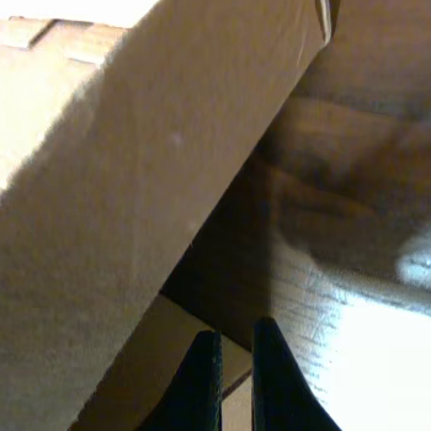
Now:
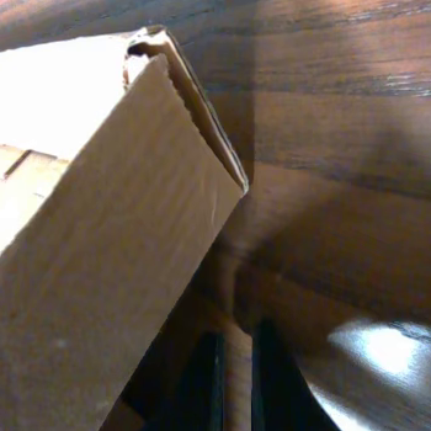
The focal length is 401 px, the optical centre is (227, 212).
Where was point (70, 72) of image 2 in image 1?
out of view
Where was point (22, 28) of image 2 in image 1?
out of view
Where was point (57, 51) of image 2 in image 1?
out of view
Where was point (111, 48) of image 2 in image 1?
out of view
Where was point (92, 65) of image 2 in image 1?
out of view
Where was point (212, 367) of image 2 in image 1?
on the gripper
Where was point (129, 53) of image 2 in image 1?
out of view
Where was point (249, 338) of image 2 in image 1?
on the gripper
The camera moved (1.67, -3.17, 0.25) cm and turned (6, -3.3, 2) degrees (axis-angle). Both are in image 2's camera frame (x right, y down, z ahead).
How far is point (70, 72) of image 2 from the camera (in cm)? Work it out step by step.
In image 1: out of view, so can't triangulate
Depth ≈ 9.4 cm
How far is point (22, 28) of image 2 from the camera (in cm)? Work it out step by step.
In image 1: out of view, so can't triangulate
Depth ≈ 15.3 cm
